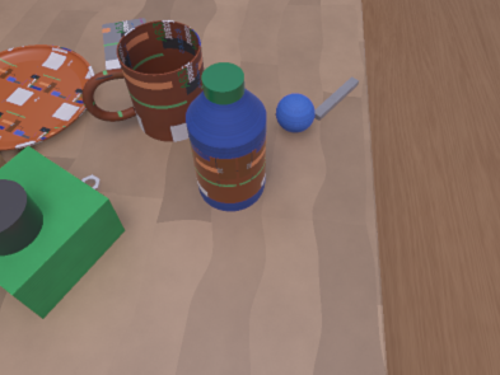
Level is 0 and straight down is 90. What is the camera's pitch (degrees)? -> 58 degrees.
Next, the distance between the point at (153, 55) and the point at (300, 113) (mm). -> 160 mm.
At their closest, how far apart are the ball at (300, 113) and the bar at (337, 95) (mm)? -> 7 mm.
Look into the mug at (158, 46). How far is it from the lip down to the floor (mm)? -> 88 mm.
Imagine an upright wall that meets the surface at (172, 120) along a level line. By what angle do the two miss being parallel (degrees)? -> 0 degrees.
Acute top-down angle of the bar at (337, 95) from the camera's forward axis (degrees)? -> 44 degrees.
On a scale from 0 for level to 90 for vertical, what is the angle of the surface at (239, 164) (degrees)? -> 90 degrees.
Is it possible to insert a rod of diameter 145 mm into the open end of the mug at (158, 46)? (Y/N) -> N.
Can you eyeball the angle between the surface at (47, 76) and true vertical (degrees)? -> 90 degrees.
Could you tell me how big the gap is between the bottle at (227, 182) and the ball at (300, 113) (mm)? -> 43 mm.
